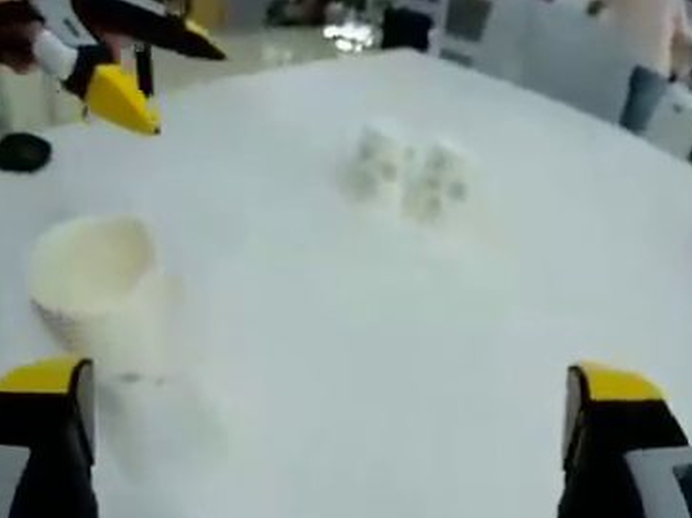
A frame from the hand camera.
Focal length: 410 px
1. I need to know which of the spot at (x=646, y=398) and the spot at (x=140, y=469) is farther from the camera.
[A] the spot at (x=646, y=398)
[B] the spot at (x=140, y=469)
B
2. Give me the depth of the spot at (x=131, y=361).
[A] 0.187 m
[B] 0.116 m
[C] 0.302 m
A
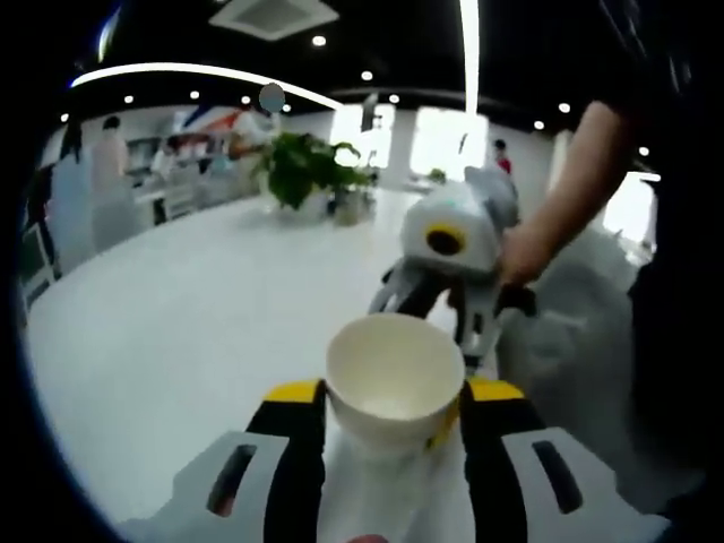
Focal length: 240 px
3. I need to know which of the spot at (x=356, y=105) and the spot at (x=329, y=439) is farther from the camera.
[A] the spot at (x=329, y=439)
[B] the spot at (x=356, y=105)
B
4. Give me the depth of the spot at (x=411, y=113).
[A] 4.529 m
[B] 7.236 m
A
